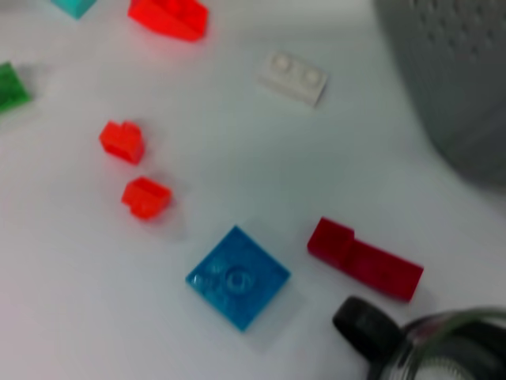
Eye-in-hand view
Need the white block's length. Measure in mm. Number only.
31
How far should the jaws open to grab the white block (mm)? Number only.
20
